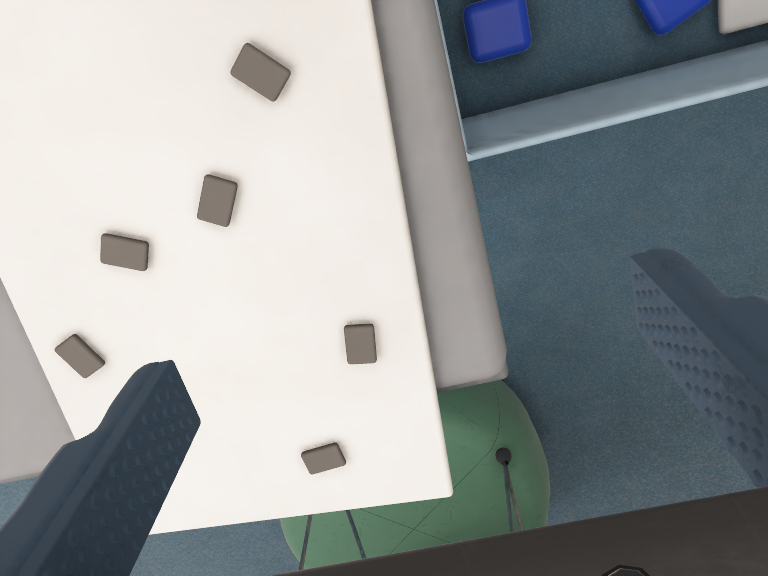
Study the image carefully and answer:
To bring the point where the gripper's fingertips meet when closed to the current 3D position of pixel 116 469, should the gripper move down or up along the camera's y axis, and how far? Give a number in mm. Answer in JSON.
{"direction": "down", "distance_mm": 21}

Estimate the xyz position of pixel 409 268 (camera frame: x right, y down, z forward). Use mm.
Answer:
(15, -11, 356)

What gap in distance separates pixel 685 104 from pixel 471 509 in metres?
0.749

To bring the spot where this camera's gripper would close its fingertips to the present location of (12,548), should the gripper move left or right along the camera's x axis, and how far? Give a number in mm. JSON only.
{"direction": "left", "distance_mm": 64}

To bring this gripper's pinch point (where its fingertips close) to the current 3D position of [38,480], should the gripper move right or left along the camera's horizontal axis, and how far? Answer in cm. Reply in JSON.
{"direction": "left", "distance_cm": 7.0}

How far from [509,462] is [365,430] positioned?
2.376 ft

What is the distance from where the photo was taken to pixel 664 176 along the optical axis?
1094mm

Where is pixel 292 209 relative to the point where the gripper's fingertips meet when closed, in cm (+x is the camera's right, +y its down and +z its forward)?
(-5.4, -5.7, 19.0)

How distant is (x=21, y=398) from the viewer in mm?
405

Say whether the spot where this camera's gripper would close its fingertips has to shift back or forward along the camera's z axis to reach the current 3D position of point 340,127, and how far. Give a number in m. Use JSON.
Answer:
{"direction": "forward", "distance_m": 0.172}

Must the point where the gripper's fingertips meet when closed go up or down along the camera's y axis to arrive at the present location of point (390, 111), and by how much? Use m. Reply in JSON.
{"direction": "up", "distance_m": 0.106}

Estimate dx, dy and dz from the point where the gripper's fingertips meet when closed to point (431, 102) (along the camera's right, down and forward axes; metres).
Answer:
(0.021, -0.111, 0.174)

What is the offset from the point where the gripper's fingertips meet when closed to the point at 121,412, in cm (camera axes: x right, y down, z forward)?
(-6.1, 1.3, -1.7)

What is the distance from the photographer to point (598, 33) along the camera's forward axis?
1001mm

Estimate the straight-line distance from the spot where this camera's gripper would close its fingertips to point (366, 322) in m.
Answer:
0.219

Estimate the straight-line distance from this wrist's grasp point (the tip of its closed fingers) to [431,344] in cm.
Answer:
23.5

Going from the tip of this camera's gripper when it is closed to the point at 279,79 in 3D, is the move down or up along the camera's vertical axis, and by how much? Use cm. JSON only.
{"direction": "up", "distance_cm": 11.7}

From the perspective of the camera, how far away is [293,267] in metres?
0.356

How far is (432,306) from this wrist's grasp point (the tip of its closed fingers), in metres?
0.223

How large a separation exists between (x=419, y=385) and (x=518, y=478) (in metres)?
0.789
